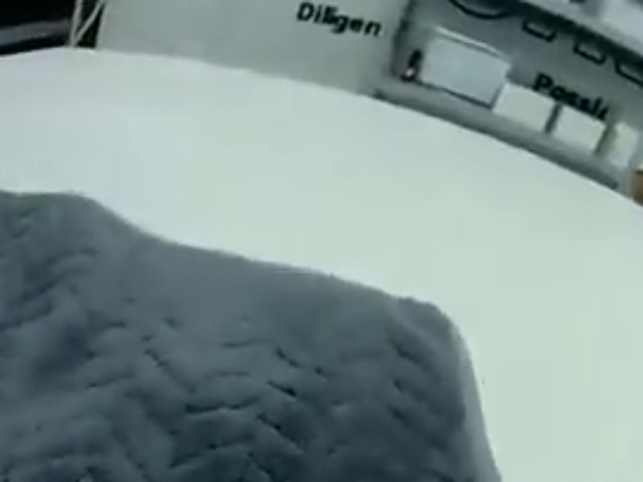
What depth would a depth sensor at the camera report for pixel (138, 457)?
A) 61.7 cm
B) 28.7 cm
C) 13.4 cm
C) 13.4 cm
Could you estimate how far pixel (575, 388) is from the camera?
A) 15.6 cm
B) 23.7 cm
B) 23.7 cm
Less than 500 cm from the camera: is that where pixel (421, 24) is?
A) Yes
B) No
A) Yes
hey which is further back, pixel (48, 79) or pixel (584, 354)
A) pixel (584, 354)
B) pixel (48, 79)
B) pixel (48, 79)
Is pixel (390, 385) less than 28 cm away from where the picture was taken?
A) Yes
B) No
A) Yes
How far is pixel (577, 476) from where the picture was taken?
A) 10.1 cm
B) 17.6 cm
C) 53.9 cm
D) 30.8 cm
B) 17.6 cm
